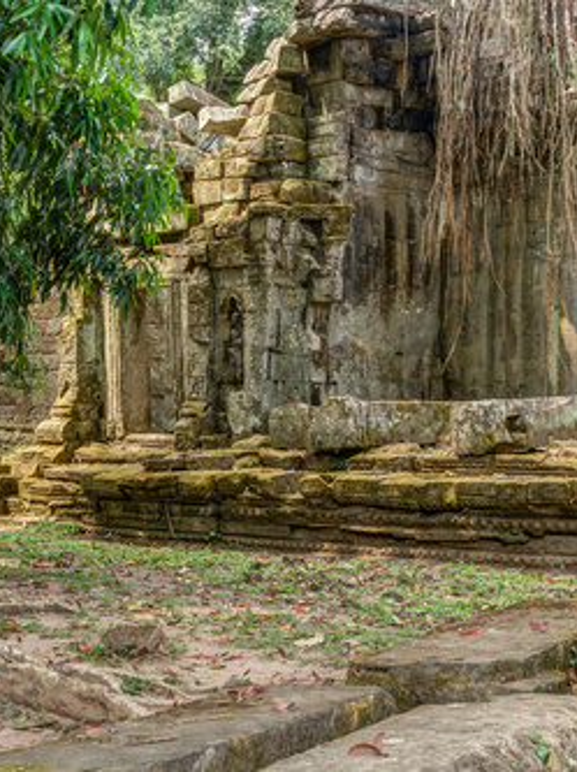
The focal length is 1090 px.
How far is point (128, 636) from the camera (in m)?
5.71
